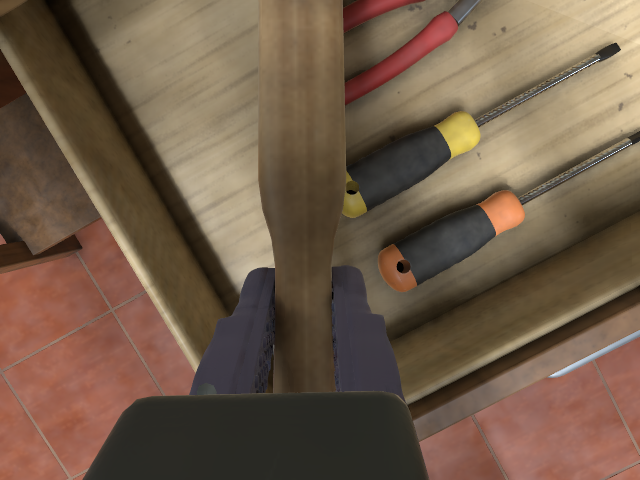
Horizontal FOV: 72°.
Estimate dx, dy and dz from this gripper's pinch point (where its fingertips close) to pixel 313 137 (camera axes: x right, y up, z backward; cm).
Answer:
(0.3, 5.2, 1.9)

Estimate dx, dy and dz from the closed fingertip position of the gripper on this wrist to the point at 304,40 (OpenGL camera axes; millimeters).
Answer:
(0, 86, 15)

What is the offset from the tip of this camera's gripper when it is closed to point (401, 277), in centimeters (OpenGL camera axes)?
(5.8, -0.6, -11.6)

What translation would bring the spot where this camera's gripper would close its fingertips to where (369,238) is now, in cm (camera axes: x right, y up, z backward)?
(4.1, 1.9, -14.6)

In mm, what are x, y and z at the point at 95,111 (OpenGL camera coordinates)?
(-143, 82, -281)

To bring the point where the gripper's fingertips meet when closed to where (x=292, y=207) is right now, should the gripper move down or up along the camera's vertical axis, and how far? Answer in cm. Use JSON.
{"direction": "up", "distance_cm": 2.8}

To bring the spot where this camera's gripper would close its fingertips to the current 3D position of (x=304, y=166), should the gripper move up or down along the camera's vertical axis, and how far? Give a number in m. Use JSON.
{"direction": "up", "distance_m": 0.042}

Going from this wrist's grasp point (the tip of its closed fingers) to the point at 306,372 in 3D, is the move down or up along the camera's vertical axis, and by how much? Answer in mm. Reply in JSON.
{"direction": "down", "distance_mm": 24}

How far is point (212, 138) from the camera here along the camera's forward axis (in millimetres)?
307

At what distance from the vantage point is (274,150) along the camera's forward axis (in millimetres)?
149

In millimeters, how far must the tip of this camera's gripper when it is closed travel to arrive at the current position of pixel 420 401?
117

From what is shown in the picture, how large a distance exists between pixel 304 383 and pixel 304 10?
0.412 ft

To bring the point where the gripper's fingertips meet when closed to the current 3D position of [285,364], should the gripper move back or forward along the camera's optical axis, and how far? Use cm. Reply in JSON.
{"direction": "back", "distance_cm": 2.7}

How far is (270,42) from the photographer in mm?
153

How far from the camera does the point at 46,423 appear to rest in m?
1.125

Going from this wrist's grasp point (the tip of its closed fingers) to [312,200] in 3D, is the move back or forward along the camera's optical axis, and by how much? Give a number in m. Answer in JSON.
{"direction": "back", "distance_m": 0.021}

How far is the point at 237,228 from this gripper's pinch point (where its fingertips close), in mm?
157

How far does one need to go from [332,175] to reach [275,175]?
1.9 centimetres

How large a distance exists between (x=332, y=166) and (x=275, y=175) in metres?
0.019

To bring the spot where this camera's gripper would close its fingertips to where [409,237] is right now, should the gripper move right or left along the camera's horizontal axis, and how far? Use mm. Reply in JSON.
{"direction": "right", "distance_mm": 64}
